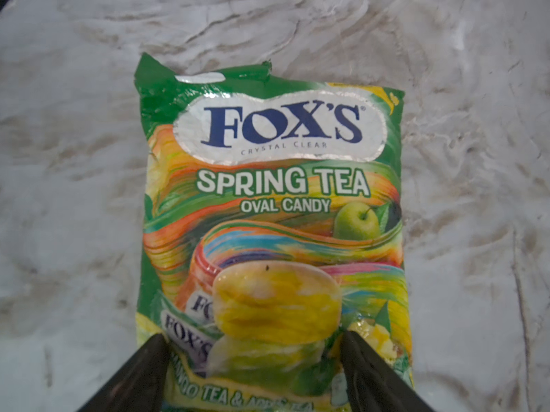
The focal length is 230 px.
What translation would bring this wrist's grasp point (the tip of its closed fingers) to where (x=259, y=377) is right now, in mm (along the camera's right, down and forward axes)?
(3, 4, -10)

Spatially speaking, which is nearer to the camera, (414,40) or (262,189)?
(262,189)

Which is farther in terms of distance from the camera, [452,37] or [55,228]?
[452,37]

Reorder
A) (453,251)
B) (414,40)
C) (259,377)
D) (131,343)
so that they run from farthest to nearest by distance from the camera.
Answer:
(414,40) → (453,251) → (131,343) → (259,377)

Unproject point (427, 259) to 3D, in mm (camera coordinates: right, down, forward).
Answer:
(83, 28, 134)

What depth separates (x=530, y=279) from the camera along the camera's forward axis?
0.141m

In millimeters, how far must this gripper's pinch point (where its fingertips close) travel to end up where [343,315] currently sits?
38

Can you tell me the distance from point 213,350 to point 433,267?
123mm

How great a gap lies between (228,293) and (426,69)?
0.576 ft

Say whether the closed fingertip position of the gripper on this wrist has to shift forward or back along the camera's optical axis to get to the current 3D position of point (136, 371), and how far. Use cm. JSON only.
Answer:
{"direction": "back", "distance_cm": 2.2}

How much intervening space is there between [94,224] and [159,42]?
0.352 ft

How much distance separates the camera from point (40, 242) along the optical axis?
0.108 meters

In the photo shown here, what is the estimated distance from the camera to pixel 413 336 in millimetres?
125

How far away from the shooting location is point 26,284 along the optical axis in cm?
10.3

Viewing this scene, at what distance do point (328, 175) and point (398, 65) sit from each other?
0.348 ft

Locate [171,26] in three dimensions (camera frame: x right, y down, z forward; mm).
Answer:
(-64, -102, 141)

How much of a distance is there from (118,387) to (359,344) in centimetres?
7.9

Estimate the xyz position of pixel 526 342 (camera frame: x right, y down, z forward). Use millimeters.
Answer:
(135, 69, 133)

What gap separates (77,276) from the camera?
10.7 centimetres

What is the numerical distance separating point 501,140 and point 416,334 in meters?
0.123

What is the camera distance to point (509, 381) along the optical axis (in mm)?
128

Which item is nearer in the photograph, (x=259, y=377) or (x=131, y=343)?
(x=259, y=377)

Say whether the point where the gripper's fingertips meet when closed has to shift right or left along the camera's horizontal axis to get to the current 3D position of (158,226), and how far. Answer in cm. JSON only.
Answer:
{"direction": "left", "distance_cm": 3.8}

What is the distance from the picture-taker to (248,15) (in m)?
0.150

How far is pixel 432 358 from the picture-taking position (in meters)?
0.124

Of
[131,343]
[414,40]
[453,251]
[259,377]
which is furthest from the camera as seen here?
[414,40]

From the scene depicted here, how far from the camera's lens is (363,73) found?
0.500 feet
